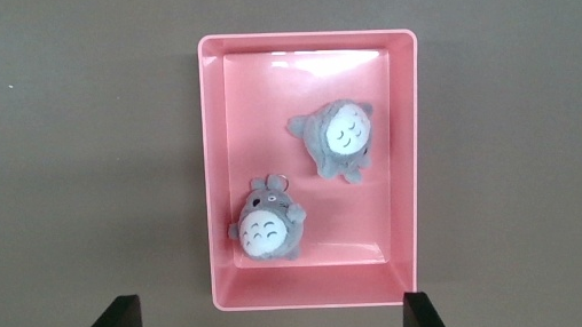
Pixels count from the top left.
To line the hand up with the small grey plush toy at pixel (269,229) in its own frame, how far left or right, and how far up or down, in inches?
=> It's 1.0 inches left and 3.6 inches down in the gripper's frame.
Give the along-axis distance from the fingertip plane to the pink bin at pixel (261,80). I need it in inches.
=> Approx. 17.3 inches.
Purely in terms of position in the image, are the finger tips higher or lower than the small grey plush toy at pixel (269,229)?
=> In the image, the finger tips appear lower than the small grey plush toy at pixel (269,229).
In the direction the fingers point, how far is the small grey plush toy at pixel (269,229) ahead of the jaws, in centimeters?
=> Roughly 36.7 centimeters.
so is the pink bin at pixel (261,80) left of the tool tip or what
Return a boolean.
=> true
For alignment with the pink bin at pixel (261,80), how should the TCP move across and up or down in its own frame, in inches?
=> The in-plane displacement from the gripper axis to the pink bin at pixel (261,80) amounts to 1.5 inches left and 3.5 inches up.
